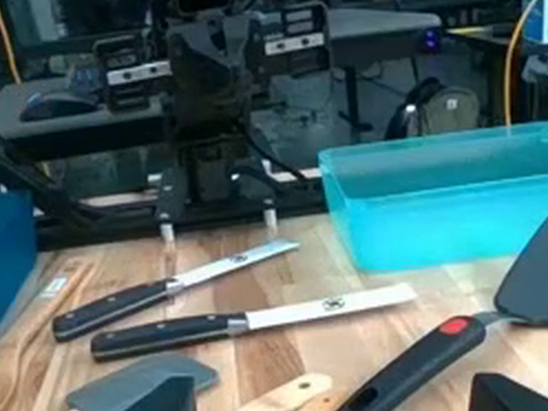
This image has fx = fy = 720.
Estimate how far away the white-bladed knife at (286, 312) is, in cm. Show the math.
Actual span ≈ 24.2 cm
Edges: (91, 349), (412, 289)
Apparent span = sqrt((412 - 91)^2 + (349 - 289)^2) = 327 px
Depth = focal length * actual span / apparent span = 720 * 24.2 / 327 = 53.3 cm
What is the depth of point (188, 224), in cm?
74.4
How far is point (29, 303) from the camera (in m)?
0.615
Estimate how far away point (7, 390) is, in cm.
47.8
